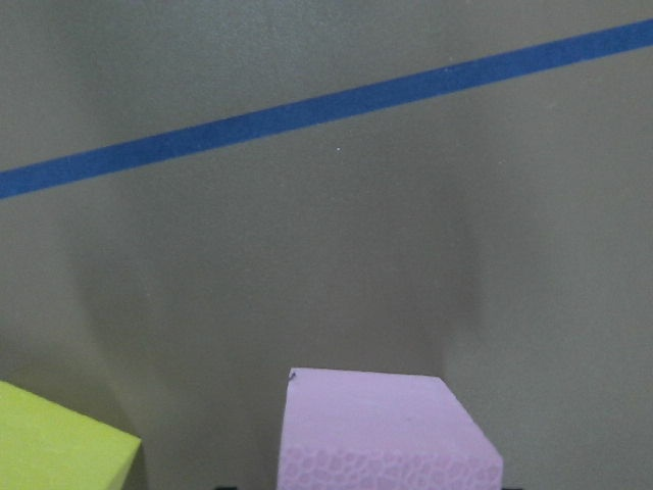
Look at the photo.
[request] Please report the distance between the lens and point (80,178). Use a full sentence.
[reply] From the lens, point (80,178) is about 18.0cm away.
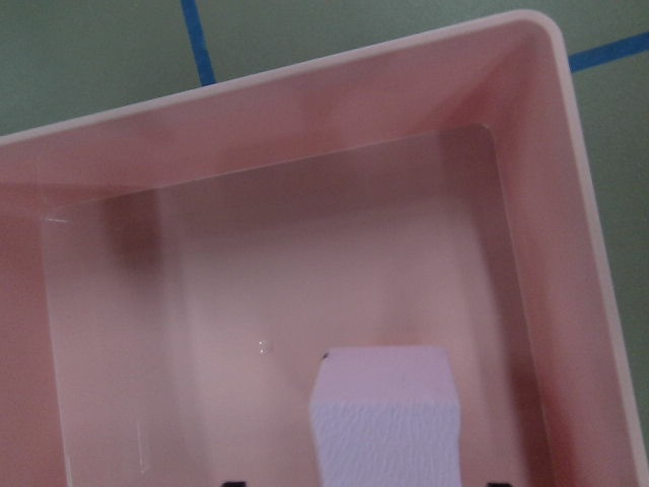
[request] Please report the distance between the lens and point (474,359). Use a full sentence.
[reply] From the lens, point (474,359) is about 26.3cm away.
